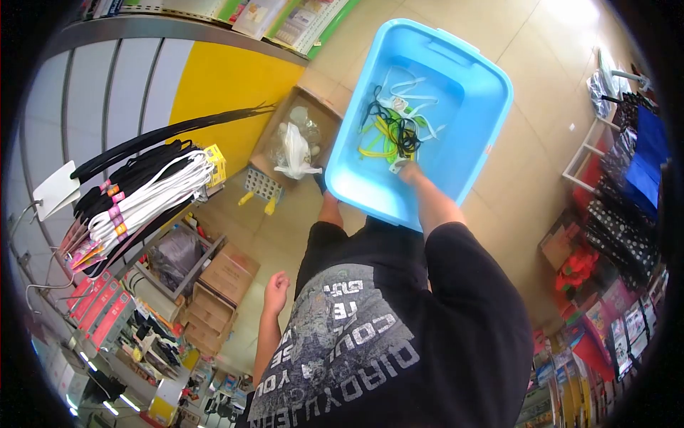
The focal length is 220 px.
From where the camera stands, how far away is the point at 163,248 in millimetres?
1414

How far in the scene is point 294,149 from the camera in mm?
1038

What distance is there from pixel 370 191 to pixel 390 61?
421 millimetres

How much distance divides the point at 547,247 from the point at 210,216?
9.723 feet

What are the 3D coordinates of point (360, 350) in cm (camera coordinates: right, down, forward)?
(2.1, 14.9, 20.7)

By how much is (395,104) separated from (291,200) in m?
0.94

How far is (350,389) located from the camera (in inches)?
6.38

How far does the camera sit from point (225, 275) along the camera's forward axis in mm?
1586

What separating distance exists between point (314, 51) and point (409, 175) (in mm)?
817

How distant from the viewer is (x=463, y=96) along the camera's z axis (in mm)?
558

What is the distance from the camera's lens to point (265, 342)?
470 mm

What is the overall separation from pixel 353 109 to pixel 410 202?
325 millimetres

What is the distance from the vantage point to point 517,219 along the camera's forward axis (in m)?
1.65

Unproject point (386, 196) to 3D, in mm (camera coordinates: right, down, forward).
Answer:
(132, -52, 640)

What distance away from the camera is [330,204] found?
3.854ft

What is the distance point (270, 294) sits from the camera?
1.805 feet

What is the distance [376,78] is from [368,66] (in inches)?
9.25

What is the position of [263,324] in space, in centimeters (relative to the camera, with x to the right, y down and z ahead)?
(-20.4, 28.7, 49.1)
